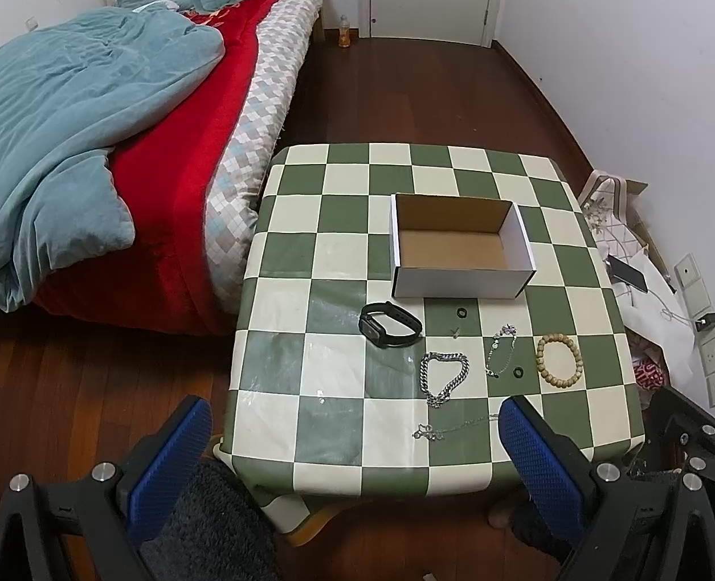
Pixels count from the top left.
For the box at pixel (459, 245) versus point (521, 331), the deeper object is the box at pixel (459, 245).
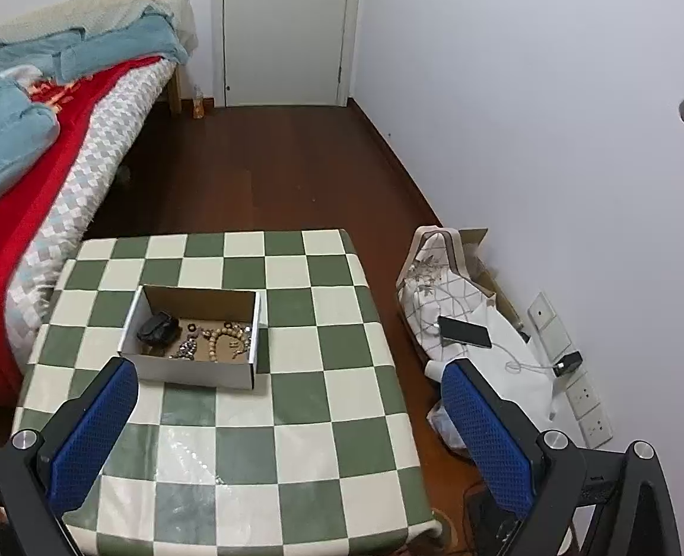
For the shallow cardboard box at pixel (188, 371) versus the bag at pixel (440, 292), the deeper object is the bag.
